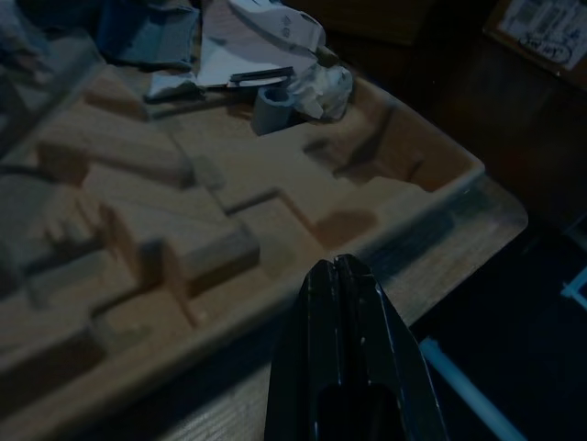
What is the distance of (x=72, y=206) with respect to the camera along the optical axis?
0.187m

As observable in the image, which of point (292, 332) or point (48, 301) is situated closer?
point (292, 332)

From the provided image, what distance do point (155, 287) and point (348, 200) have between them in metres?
0.112

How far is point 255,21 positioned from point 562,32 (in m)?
0.612

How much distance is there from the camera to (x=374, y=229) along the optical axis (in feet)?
0.592

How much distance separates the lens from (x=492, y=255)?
10.09 inches

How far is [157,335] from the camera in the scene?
16.3cm

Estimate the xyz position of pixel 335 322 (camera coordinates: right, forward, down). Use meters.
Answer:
(0.006, 0.077, 0.022)

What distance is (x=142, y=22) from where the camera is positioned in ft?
0.963

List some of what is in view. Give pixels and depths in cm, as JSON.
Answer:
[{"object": "crumpled white wad", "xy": [321, 87], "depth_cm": 27.6}, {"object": "small grey tube", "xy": [272, 109], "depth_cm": 26.5}]

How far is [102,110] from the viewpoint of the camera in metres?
0.226

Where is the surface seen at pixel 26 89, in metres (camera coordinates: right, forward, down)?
(-0.166, 0.216, -0.075)

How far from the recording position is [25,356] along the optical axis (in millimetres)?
126

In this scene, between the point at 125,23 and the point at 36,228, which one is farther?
the point at 125,23

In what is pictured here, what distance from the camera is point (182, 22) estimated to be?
29.1cm

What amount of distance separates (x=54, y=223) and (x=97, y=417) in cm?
10.6

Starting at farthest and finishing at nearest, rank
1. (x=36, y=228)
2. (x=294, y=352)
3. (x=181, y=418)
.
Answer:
(x=36, y=228), (x=181, y=418), (x=294, y=352)

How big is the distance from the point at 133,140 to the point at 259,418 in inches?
5.92
